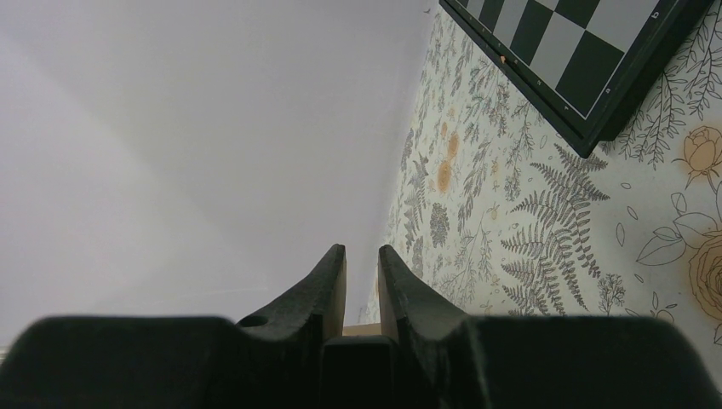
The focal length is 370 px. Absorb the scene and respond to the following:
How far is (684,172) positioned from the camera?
0.543ft

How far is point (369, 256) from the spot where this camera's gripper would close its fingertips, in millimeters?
676

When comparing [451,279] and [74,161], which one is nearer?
[451,279]

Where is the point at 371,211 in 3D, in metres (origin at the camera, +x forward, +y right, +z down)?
(0.744, 0.014, 0.006)

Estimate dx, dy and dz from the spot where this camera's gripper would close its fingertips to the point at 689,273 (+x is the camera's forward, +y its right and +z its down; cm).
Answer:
(1.2, 14.5, 1.1)

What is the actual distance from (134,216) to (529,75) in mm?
697

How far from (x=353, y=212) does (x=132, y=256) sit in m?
0.45

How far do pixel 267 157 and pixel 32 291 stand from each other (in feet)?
1.95

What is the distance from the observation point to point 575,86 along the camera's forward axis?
0.682 feet

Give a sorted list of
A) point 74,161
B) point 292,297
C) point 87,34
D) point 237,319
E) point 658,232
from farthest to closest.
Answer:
point 237,319 → point 74,161 → point 87,34 → point 658,232 → point 292,297

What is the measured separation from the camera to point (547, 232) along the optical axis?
0.836 ft

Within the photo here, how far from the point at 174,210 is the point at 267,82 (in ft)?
1.01

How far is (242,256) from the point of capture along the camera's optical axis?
0.77 meters

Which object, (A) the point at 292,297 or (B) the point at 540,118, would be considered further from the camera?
(B) the point at 540,118

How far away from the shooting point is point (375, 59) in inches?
22.19

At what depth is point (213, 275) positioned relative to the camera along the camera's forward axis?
2.608 ft

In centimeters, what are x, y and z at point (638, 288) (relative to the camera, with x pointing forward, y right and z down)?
(18.5, 13.9, 4.1)

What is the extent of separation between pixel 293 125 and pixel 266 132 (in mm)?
46

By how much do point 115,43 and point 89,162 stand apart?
0.694 ft

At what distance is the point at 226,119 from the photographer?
1.942 ft

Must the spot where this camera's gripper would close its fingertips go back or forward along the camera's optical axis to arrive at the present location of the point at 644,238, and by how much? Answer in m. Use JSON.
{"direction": "forward", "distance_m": 0.034}

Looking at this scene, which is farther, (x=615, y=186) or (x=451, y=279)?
(x=451, y=279)

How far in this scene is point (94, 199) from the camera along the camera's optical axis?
0.65 meters

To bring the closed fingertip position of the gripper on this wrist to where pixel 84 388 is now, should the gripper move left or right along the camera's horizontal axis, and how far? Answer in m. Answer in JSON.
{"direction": "left", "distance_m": 0.022}

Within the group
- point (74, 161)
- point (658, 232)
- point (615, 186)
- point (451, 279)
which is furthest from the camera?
point (74, 161)

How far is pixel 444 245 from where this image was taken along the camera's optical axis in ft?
1.42

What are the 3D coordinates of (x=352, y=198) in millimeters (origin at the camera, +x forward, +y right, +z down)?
(718, -23, -19)
